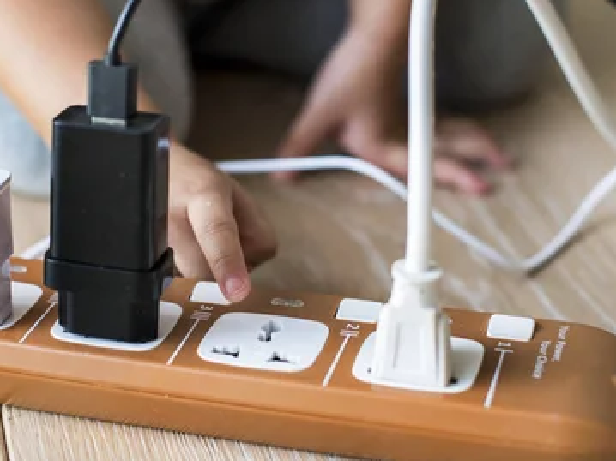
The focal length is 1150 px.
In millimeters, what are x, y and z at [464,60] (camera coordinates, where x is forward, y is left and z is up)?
(878, -118, 129)

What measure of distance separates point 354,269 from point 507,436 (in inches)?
8.5

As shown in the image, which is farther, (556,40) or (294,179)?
(294,179)

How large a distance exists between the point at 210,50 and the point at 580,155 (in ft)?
1.08

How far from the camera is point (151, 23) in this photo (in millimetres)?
817

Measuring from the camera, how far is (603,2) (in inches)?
42.3

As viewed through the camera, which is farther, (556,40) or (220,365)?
(556,40)

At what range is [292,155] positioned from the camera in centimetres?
77

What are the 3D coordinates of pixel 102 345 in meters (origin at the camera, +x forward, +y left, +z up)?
(0.47, 0.09, -0.05)

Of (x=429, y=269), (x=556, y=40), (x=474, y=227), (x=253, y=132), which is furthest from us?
(x=253, y=132)

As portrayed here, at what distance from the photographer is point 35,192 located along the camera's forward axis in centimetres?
72

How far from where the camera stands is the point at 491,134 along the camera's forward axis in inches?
32.9

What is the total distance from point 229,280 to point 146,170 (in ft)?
0.29

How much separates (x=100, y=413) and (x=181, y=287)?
70 mm

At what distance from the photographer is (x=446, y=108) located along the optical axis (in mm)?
877

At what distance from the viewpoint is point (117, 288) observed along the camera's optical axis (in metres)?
0.46

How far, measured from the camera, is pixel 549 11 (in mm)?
549

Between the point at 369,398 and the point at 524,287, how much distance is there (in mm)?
213

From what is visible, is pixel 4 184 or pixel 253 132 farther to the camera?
pixel 253 132

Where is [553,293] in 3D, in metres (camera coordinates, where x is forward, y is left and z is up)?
(0.63, -0.13, -0.03)

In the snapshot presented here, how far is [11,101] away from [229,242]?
26 cm

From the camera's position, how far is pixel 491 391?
45 cm

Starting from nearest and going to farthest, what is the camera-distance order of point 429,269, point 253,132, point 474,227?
point 429,269, point 474,227, point 253,132
